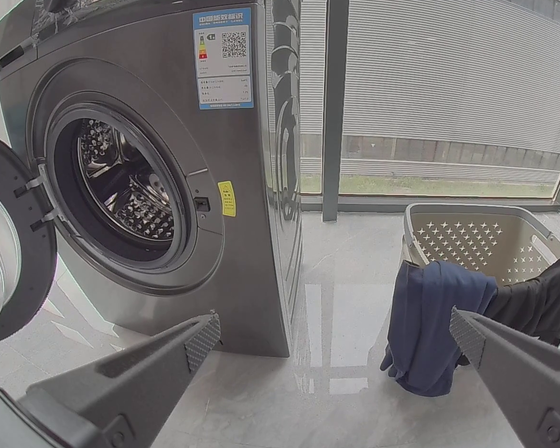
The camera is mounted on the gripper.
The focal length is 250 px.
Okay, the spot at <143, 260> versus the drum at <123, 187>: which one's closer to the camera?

the spot at <143, 260>

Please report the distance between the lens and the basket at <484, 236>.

53 cm

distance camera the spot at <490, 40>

63 cm

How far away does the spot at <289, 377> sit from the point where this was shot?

58 cm

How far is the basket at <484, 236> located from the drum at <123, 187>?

99 cm

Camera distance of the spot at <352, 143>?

104 cm

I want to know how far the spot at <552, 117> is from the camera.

73 cm

